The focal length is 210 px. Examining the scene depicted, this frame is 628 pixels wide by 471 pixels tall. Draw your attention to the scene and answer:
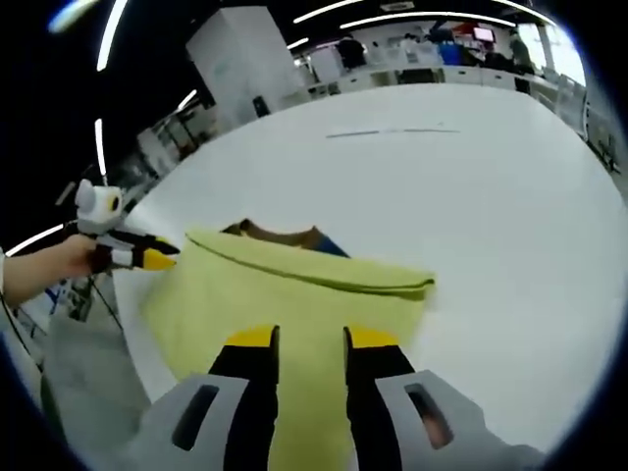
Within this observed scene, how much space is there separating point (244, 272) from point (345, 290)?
0.383ft

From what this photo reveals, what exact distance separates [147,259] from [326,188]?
272mm

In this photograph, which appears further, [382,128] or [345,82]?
[345,82]

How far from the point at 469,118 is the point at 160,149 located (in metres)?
5.82

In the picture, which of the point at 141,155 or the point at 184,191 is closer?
the point at 184,191

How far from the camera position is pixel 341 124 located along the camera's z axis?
469 millimetres

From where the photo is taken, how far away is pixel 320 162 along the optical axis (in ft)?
1.14

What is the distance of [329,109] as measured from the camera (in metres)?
0.65

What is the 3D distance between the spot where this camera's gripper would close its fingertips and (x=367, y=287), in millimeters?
43

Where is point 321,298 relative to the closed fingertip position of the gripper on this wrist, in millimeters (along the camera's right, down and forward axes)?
(-3, -5, 34)

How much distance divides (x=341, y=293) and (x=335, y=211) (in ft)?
0.36

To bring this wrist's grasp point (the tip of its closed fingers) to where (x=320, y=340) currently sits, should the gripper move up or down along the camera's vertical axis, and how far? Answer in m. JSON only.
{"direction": "down", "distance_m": 0.019}

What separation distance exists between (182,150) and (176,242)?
5.44 meters

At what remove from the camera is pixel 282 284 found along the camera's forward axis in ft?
0.62

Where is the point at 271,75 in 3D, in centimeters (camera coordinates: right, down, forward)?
(-53.3, -217.6, 216.2)

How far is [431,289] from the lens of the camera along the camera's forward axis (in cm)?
13.5

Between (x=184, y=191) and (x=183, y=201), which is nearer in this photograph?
(x=183, y=201)

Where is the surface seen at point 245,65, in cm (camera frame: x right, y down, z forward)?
(-86.5, -227.6, 197.9)

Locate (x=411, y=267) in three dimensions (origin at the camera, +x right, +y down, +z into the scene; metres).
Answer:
(0.082, 0.026, 0.155)

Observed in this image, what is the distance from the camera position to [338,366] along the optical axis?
116 millimetres

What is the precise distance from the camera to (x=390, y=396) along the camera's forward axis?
0.05 m

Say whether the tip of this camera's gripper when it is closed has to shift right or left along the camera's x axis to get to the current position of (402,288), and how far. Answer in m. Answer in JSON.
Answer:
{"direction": "right", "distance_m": 0.055}

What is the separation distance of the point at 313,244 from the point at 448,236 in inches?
5.12

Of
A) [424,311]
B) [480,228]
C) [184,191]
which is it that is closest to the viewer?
[424,311]

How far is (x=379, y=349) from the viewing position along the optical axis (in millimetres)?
81

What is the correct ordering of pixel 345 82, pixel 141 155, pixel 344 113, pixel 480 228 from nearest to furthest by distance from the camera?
pixel 480 228 < pixel 344 113 < pixel 345 82 < pixel 141 155

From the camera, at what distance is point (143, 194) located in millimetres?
3888
